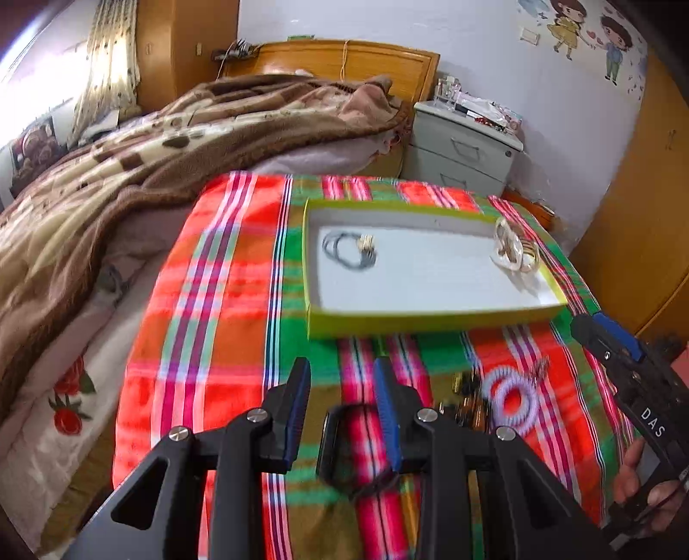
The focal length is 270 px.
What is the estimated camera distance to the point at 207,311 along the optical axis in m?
0.20

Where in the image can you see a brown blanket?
(130, 172)

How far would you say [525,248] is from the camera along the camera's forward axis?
0.777ft

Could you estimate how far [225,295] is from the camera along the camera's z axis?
0.694ft

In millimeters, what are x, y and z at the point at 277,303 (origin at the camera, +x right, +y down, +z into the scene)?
(-52, 6, 214)

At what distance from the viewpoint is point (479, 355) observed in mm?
201

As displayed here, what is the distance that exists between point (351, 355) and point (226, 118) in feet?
3.10

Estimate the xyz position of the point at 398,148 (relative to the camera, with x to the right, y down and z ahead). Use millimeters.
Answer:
(210, -536, 841)

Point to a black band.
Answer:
(334, 446)

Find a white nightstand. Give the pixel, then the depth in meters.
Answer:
[464, 150], 0.739 meters

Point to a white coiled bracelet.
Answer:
(510, 398)

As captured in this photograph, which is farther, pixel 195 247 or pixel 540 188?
pixel 540 188

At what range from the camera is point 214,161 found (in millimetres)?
398

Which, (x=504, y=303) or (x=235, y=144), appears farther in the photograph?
(x=235, y=144)

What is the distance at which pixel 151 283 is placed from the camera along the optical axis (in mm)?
341

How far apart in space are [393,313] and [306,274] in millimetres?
71

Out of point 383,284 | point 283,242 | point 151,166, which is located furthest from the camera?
point 151,166

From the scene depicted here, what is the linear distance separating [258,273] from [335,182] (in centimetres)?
20.5

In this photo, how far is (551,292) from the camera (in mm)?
236

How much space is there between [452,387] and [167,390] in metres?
0.21

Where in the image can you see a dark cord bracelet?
(350, 249)

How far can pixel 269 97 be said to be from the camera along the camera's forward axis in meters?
0.78

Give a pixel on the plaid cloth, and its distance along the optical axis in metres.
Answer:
(206, 344), 0.180 metres
